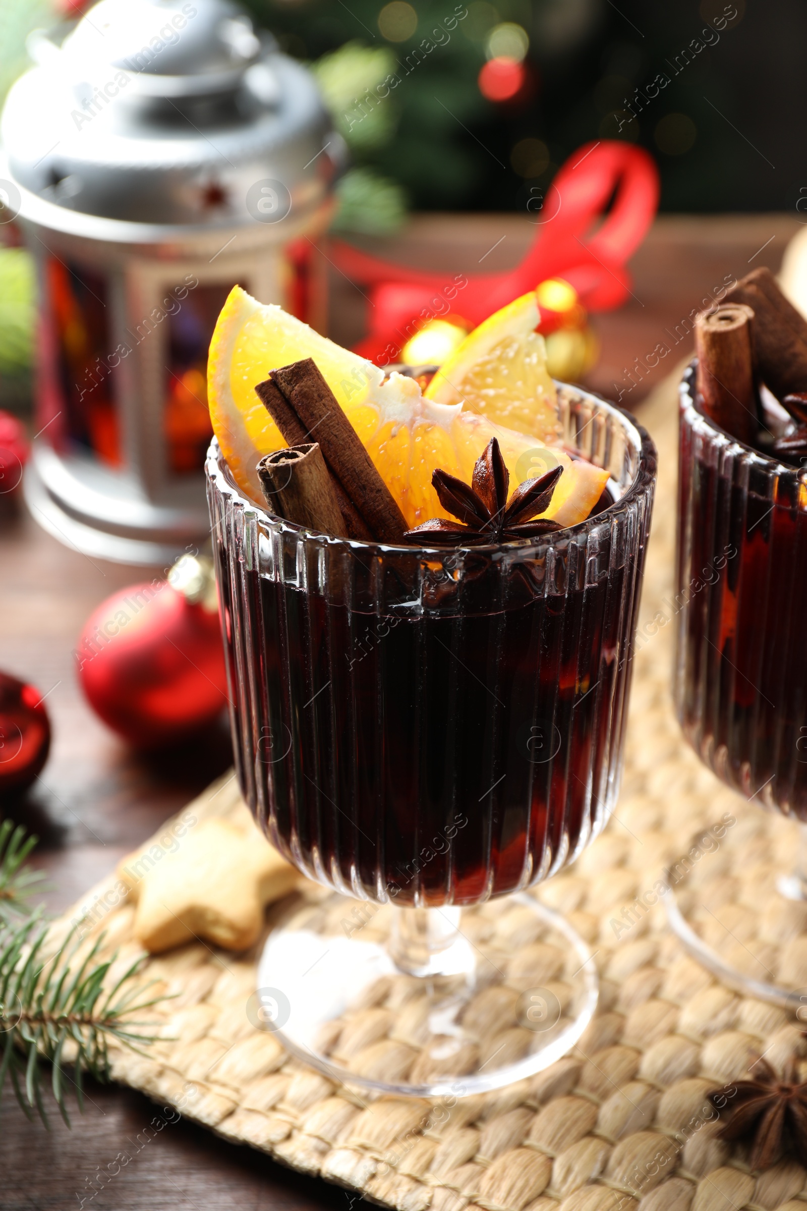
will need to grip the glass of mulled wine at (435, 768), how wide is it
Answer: 7.4 centimeters.
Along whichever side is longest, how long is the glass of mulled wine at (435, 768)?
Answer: 14.2 centimeters.
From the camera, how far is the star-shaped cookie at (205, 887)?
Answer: 45.1 centimeters.
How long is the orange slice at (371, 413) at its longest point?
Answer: 7.9 centimeters.
